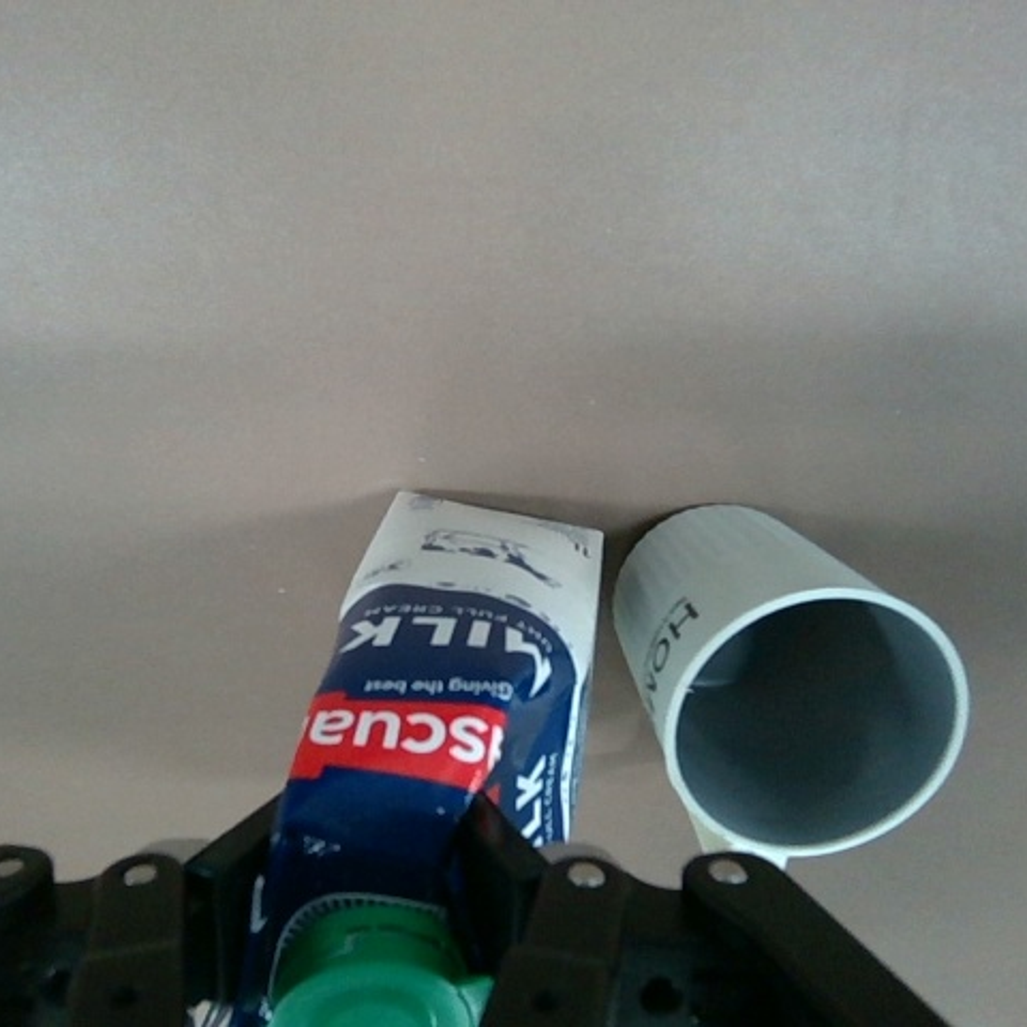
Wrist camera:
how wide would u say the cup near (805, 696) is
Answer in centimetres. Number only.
7.7

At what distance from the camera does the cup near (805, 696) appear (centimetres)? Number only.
28.4

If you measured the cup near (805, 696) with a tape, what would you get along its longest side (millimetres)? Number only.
114

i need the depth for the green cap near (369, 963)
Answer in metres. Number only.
0.110

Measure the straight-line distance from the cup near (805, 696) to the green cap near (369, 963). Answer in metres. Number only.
0.221

